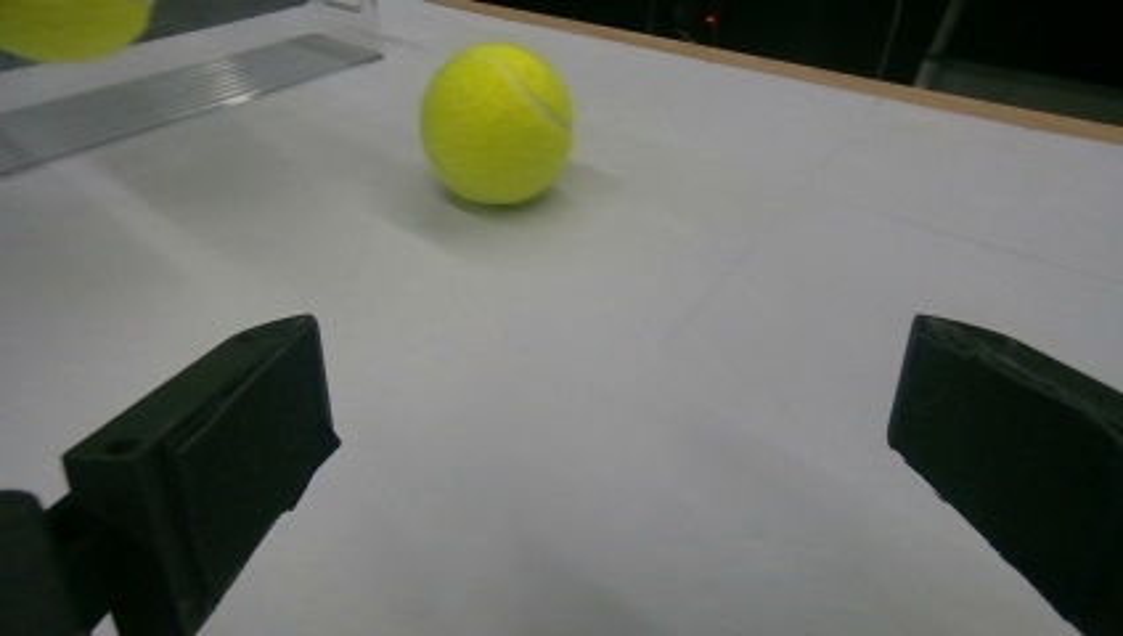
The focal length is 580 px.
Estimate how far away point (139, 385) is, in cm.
17.8
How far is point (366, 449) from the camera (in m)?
0.16
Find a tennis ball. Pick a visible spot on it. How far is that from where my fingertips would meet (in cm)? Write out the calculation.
Where the fingertips would meet: at (606, 351), depth ≈ 11.2 cm
Tennis ball: at (496, 109), depth ≈ 21.7 cm
Forward = object depth - fingertip depth = 21.7 - 11.2 = 10.5 cm
Right of the fingertips ≈ -3.3 cm
Down from the fingertips ≈ -8.5 cm
Total distance = √(forward² + right² + down²) = √(10.5² + (-3.3)² + (-8.5)²) = 13.9 cm
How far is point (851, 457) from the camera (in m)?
0.16
